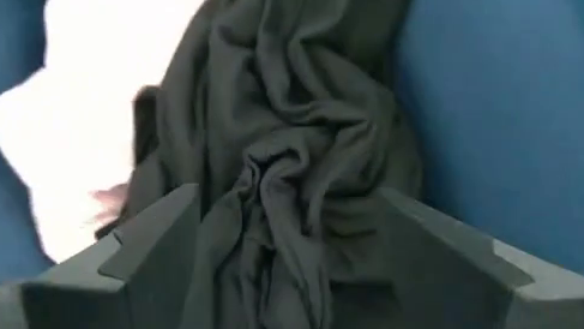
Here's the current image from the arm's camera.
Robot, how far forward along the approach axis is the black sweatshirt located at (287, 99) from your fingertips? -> 10.7 cm.
